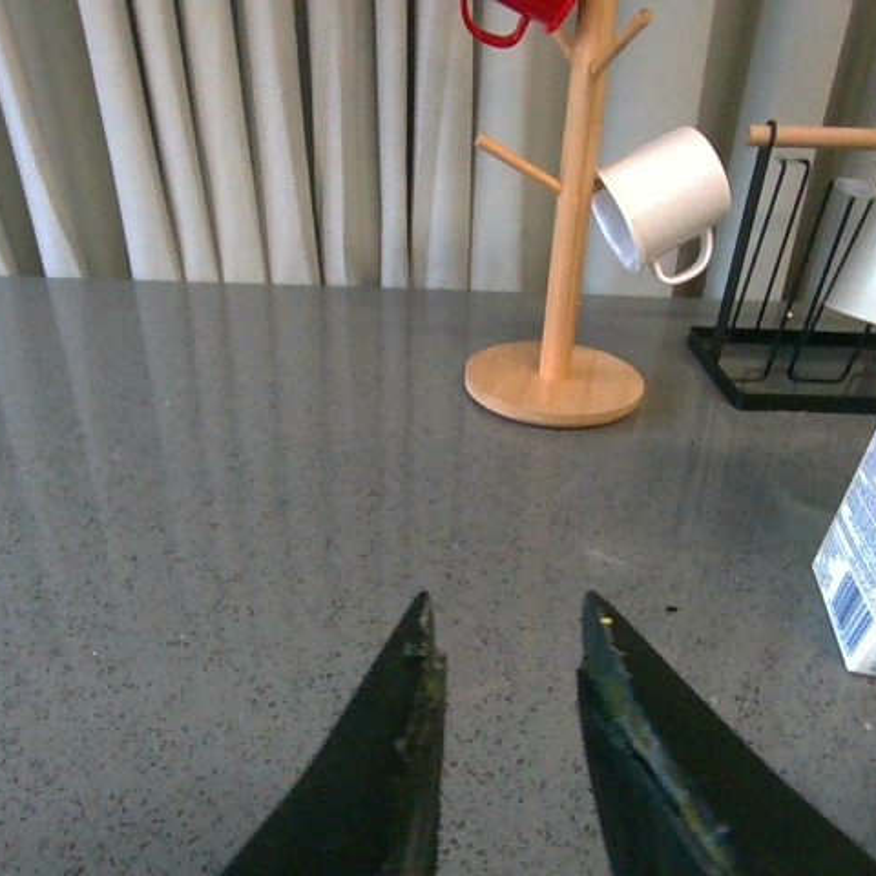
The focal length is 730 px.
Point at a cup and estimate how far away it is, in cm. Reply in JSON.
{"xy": [661, 199], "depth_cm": 43.8}
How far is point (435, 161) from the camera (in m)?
0.660
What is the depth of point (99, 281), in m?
0.716
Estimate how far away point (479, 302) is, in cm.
70.6
